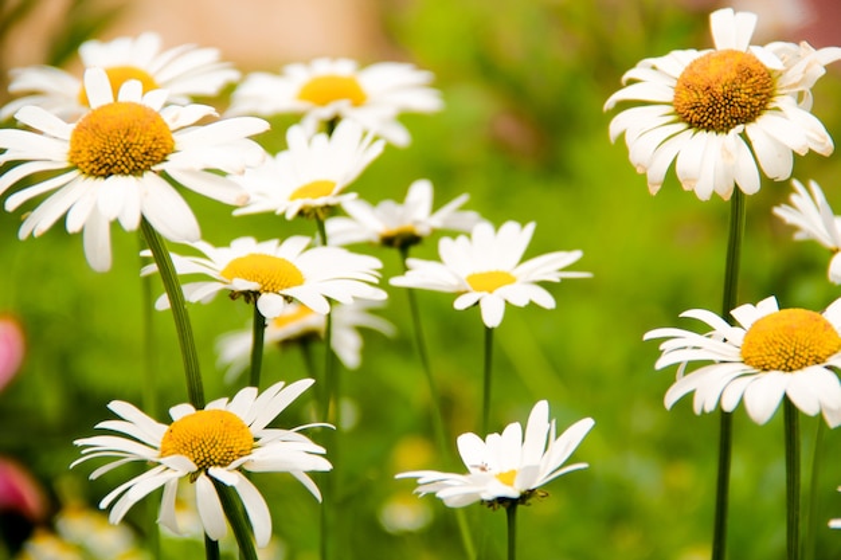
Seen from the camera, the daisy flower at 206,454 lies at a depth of 409 millimeters.
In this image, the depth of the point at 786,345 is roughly 413 millimeters.
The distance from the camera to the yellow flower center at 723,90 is 444 millimeters.
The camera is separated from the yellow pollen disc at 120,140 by 417 millimeters.
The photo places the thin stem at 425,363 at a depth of 501 millimeters.
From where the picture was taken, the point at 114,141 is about 417 millimeters away.
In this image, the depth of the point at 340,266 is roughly 465 millimeters.
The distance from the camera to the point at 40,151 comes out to 425 millimeters.
